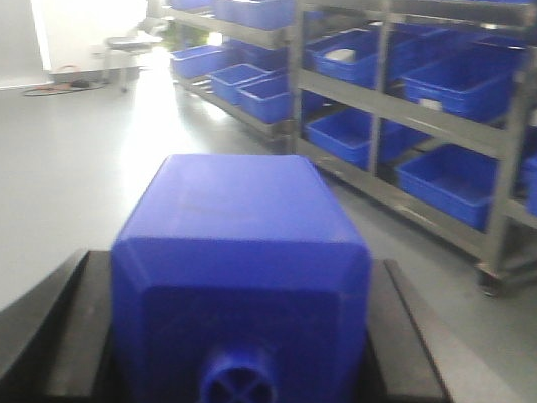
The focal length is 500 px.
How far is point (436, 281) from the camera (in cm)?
182.6
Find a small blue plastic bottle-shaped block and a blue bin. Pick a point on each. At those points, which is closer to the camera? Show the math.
Small blue plastic bottle-shaped block: pixel (240, 261), depth: about 7.7 cm
Blue bin: pixel (452, 177), depth: about 204.2 cm
Depths: 7.7 < 204.2
Closer: small blue plastic bottle-shaped block
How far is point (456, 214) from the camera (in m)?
1.849
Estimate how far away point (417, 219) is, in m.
1.980
